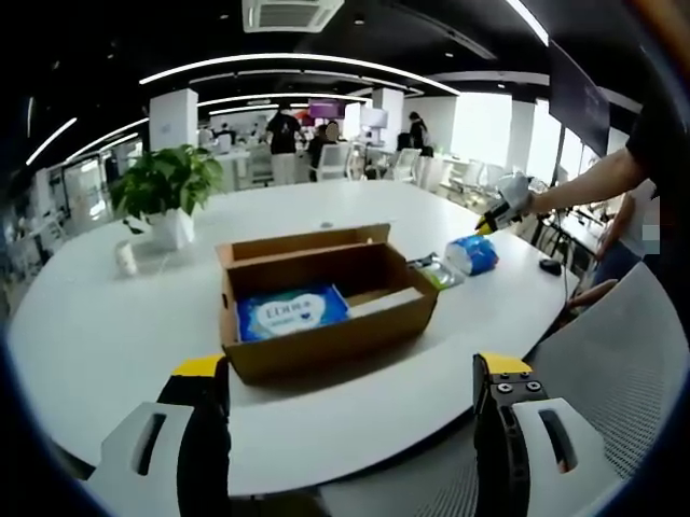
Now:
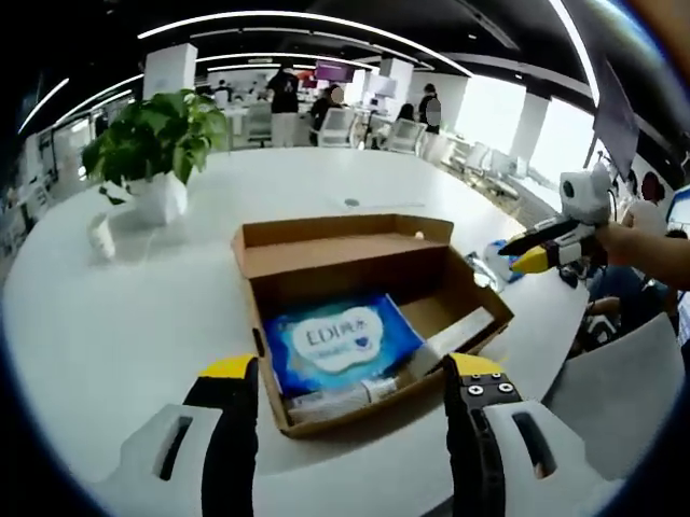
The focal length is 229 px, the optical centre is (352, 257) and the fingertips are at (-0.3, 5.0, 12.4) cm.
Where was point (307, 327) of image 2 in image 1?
[268, 307]
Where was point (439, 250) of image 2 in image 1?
[377, 247]
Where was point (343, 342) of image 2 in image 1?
[291, 315]
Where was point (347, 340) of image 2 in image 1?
[295, 314]
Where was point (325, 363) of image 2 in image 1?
[275, 329]
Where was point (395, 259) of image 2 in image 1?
[336, 255]
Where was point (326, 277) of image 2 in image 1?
[285, 272]
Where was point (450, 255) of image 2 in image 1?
[386, 250]
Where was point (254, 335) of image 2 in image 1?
[225, 303]
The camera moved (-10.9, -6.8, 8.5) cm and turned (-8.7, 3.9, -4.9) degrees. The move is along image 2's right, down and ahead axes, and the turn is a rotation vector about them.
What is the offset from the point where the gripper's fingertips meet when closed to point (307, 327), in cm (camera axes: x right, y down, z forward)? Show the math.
Same point in image 1: (268, 307)
Lens distortion: small
With the camera's turn undone = (268, 307) rotated by (8.7, -3.9, 4.9) degrees = (249, 264)
Disparity in y = 264 − 327 = -63 px
Pixels from centre = 264 − 257 = 7 px
Depth = (focal length × move down − pixels from centre × move ahead) ÷ disparity = (229 × (-6.8) − 7 × 8.5) ÷ (-63) = (-1557.2 − 59.5) ÷ (-63) = -1616.7 ÷ (-63) = 25.7 cm
Right of the camera ≈ -5.3 cm
Down from the camera ≈ 8.3 cm
From the fingertips = (right, down, depth) − fingertips = (-5.3, 8.3, 25.7) − (-0.3, 5.0, 12.4) = (-5.0, 3.3, 13.3) cm
Between the fingers? no
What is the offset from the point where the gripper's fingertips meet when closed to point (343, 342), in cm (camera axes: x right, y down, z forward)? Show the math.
Same point in image 1: (291, 315)
Lens distortion: small
With the camera's turn undone = (291, 315) rotated by (8.7, -3.9, 4.9) degrees = (272, 274)
Disparity in x = 272 − 343 = -71 px
Pixels from centre = 272 − 352 = -80 px
Depth = (focal length × move right − pixels from centre × move ahead) ÷ disparity = (229 × (-10.9) − (-80) × 8.5) ÷ (-71) = (-2496.1 − (-680)) ÷ (-71) = -1816.1 ÷ (-71) = 25.6 cm
Right of the camera ≈ -1.1 cm
Down from the camera ≈ 10.0 cm
From the fingertips = (right, down, depth) − fingertips = (-1.1, 10.0, 25.6) − (-0.3, 5.0, 12.4) = (-0.8, 5.0, 13.2) cm
Between the fingers? no
